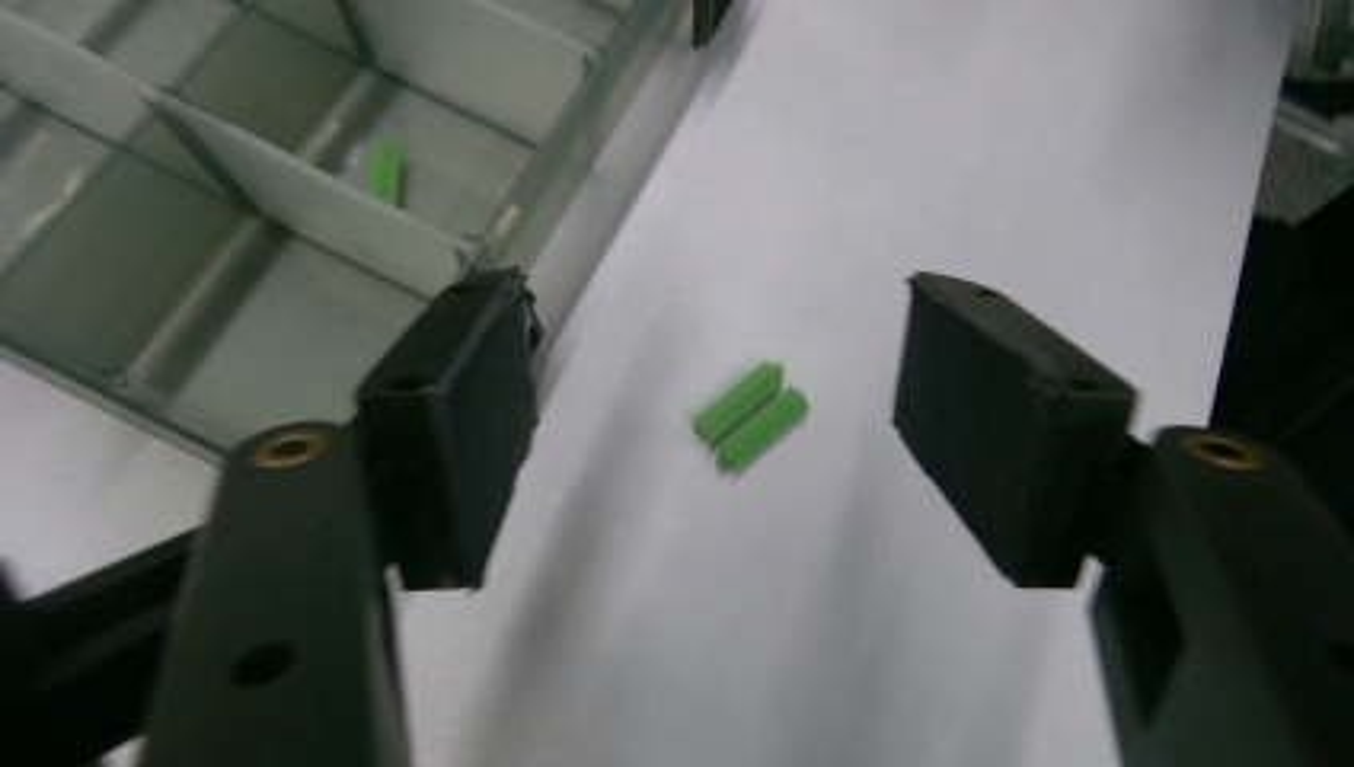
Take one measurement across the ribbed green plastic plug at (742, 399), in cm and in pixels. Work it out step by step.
True size ≈ 2.5 cm
Edge pixels: (699, 435), (781, 368)
Apparent size = √((781 − 699)² + (435 − 368)²) = 106 px
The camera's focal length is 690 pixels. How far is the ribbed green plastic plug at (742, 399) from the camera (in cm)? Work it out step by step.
Depth = focal length × true size / apparent size = 690 × 2.5 / 106 = 16.3 cm
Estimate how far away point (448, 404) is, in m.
0.072
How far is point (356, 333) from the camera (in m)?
0.156
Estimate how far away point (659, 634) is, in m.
0.146
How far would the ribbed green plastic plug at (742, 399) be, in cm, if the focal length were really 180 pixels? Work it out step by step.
Depth = focal length × true size / apparent size = 180 × 2.5 / 106 = 4.2 cm
